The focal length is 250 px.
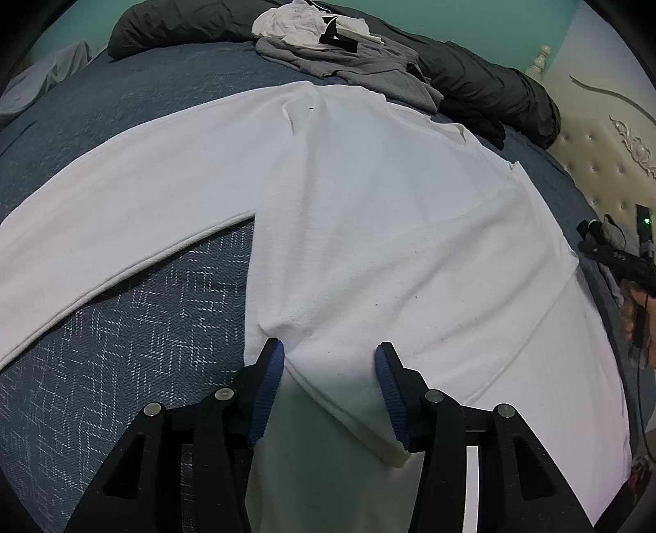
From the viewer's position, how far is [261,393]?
76 millimetres

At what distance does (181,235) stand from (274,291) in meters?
0.061

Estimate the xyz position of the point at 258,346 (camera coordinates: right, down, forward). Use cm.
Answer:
(-3.1, 2.9, 10.2)

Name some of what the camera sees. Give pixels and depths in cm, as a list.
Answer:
- white long-sleeved shirt (369, 213): 15.2 cm
- collar (446, 129): 34.8 cm

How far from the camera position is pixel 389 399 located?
8.6cm

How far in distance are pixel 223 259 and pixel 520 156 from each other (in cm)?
77.7

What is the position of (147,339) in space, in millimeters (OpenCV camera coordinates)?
(-86, 29, 94)

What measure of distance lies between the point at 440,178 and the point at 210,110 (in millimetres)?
232

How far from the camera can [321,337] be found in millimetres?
108

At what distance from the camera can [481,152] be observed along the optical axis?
1.112 feet

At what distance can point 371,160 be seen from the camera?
0.610 feet

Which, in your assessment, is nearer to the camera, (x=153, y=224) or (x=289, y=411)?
(x=289, y=411)

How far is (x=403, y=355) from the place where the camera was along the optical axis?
4.56 inches

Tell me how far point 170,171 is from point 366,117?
0.219m

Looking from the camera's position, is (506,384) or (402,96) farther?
(402,96)

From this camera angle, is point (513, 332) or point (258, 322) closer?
point (258, 322)

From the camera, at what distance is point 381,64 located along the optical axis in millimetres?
392

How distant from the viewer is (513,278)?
6.89 inches
